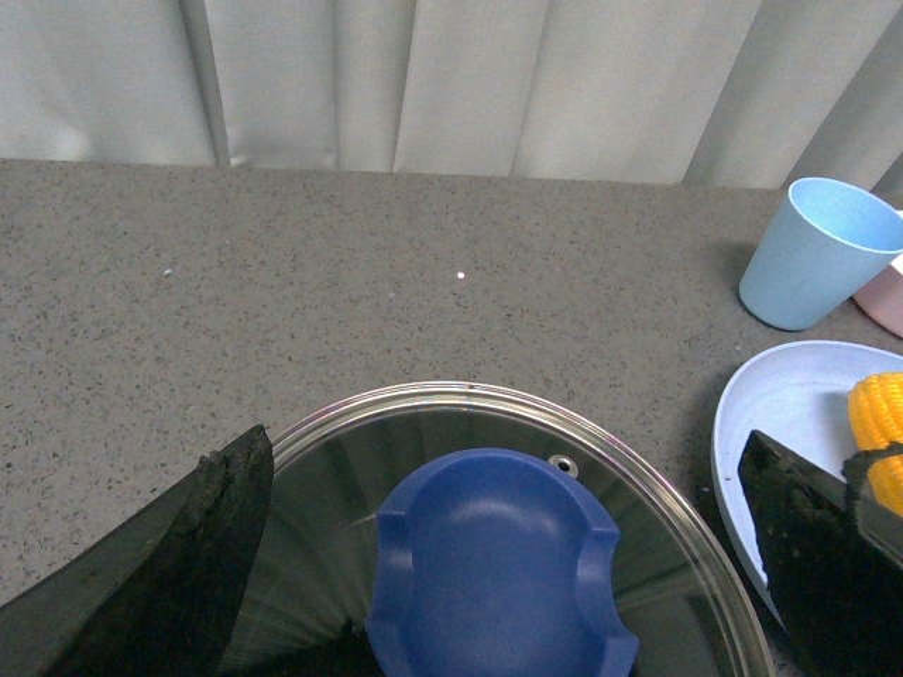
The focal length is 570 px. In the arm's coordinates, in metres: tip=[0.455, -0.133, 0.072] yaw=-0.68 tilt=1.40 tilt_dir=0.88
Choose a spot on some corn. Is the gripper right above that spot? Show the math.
Corn: at (876, 398)
Where the gripper would land: (477, 553)
Offset right in the picture ~ 0.239 m
Offset up in the picture ~ 0.152 m
Picture right, in the arm's axes = (cos(yaw), sin(yaw)) = (cos(-0.68), sin(-0.68)) = (0.778, -0.629)
Picture up, in the arm's axes = (-sin(yaw), cos(yaw)) = (0.629, 0.778)
Move = offset right * picture right + offset up * picture up = 0.239 * (0.778, -0.629) + 0.152 * (0.629, 0.778) = (0.282, -0.032) m
New position = tip + move = (0.455, -0.133) + (0.282, -0.032) = (0.737, -0.165) m
Distance to move = sqrt(0.282**2 + (-0.032)**2) = 0.284 m
Lined up (within 0.02 m)? 0.284 >= 0.02, so no
